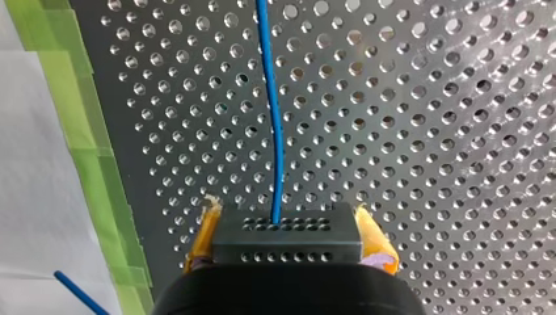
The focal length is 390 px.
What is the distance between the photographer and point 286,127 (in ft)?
0.964

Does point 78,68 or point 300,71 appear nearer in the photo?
point 300,71

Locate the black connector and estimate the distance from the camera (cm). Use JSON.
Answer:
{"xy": [286, 240], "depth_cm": 10.5}

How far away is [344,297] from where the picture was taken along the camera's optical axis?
78 millimetres

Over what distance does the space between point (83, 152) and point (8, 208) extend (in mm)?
128

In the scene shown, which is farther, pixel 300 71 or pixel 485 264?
pixel 485 264

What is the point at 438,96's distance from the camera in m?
0.266

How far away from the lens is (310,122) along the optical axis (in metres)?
0.289

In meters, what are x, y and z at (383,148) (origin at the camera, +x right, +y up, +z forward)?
(0.077, 0.015, 0.292)

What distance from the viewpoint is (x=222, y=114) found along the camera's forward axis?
29.7cm

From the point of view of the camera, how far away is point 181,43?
277mm

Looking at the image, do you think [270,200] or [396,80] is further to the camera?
[270,200]

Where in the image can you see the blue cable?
(273, 112)

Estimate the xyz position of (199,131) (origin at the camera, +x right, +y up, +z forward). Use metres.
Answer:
(-0.062, 0.029, 0.309)

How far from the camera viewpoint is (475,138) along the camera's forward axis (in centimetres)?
27.8

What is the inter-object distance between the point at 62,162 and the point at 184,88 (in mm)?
139

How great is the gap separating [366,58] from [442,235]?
0.159 m

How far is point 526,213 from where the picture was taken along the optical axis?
30.0cm

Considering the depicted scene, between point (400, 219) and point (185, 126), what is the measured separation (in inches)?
7.30
